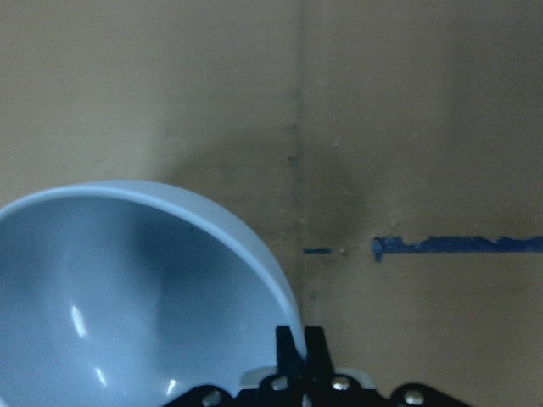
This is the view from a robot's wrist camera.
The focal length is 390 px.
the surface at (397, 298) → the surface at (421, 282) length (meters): 0.017
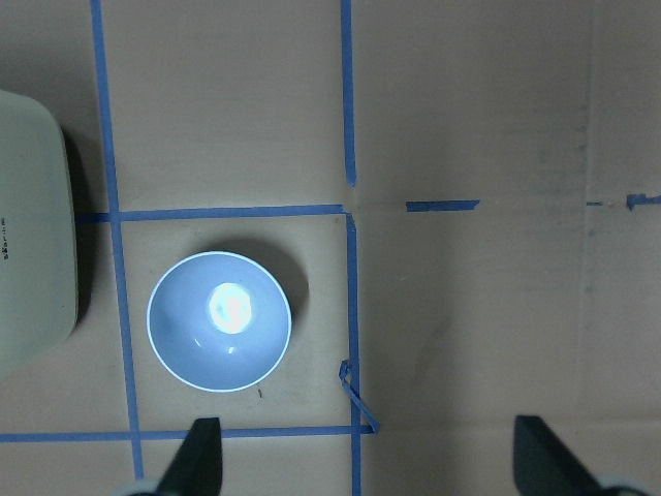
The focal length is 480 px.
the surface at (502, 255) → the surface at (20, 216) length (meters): 0.445
